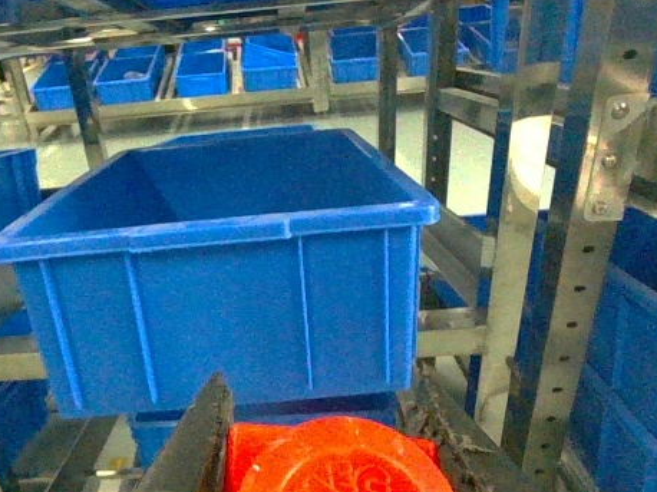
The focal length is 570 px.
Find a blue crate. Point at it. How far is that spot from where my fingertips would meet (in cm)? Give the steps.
Where the fingertips would meet: at (318, 389), depth ≈ 10.1 cm
Blue crate: at (197, 257), depth ≈ 44.4 cm
Forward = object depth − fingertip depth = 44.4 − 10.1 = 34.3 cm
Right of the fingertips ≈ -6.3 cm
Down from the fingertips ≈ -2.5 cm
Total distance = √(forward² + right² + down²) = √(34.3² + (-6.3)² + (-2.5)²) = 35.0 cm
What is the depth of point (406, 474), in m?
0.077
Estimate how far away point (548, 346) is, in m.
0.681
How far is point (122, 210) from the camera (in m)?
0.774
